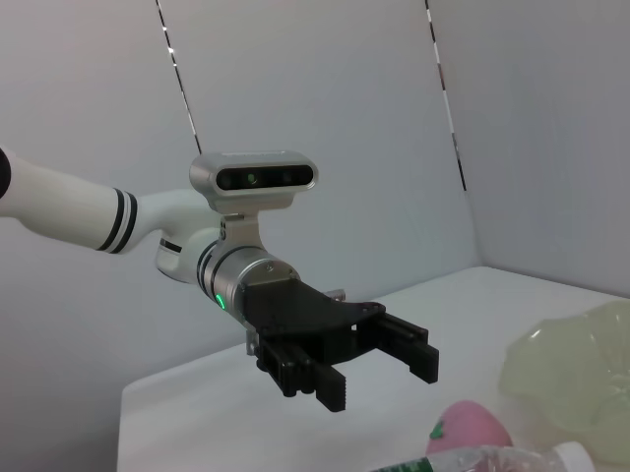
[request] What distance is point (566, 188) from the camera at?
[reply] 29.2 inches
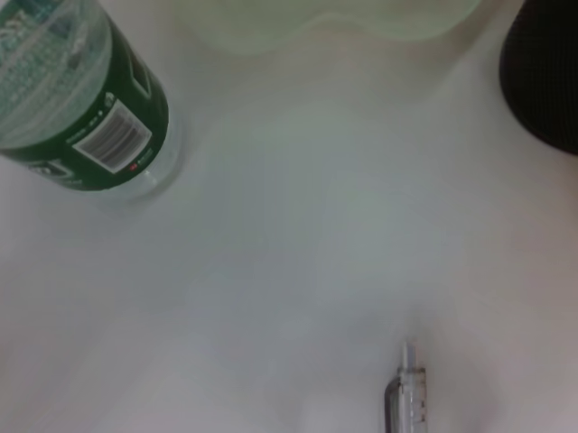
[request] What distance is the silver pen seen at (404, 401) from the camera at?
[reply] 8.2 inches
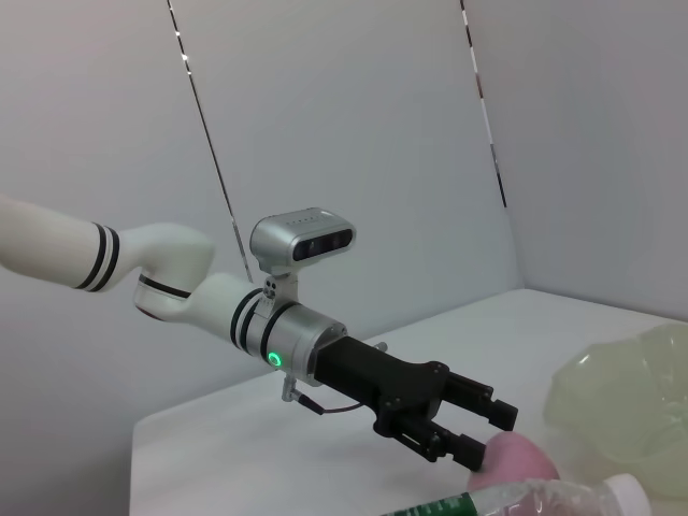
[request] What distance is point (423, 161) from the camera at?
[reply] 36.9 inches
